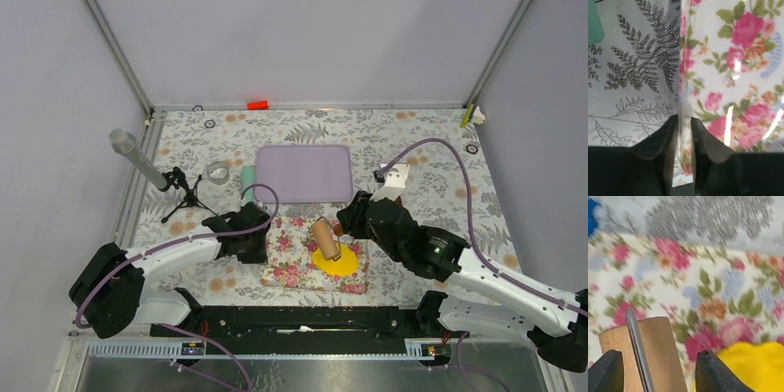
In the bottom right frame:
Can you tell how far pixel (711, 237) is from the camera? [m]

about 0.384 metres

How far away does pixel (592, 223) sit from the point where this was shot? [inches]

about 16.9 inches

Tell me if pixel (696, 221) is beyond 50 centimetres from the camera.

no

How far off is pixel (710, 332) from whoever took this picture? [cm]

about 36.5 centimetres

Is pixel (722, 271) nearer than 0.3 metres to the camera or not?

no

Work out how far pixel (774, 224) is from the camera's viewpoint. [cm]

about 36.4 centimetres

